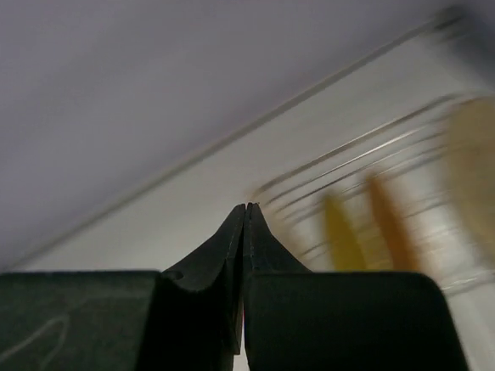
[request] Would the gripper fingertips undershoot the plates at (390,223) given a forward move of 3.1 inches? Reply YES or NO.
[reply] YES
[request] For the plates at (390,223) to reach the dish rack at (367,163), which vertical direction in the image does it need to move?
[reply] up
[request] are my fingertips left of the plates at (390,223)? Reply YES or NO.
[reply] YES
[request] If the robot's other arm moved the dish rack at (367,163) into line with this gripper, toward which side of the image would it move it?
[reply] left
